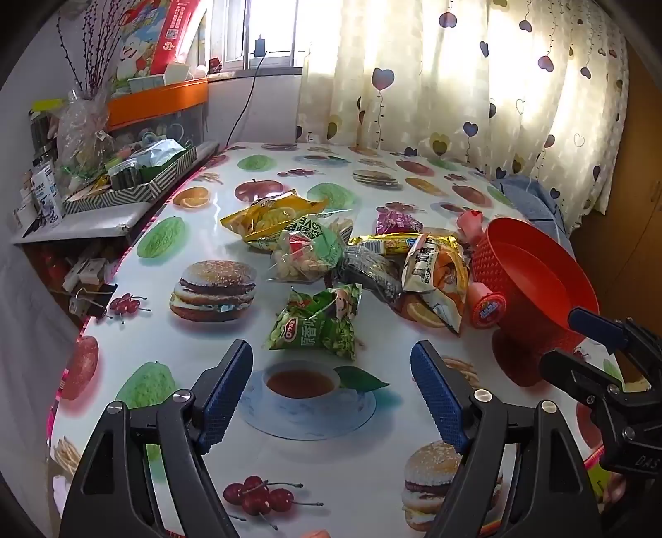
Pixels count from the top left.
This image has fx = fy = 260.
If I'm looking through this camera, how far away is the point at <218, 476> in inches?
Around 5.0 in
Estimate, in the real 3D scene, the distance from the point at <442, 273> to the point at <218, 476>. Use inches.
Around 10.0 in
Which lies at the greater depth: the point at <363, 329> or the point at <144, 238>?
The point at <144, 238>
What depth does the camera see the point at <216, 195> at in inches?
Around 15.0 in
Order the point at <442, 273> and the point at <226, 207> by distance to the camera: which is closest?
The point at <442, 273>
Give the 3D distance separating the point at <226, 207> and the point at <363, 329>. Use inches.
Around 10.8 in
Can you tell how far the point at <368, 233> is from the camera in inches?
Around 13.2 in
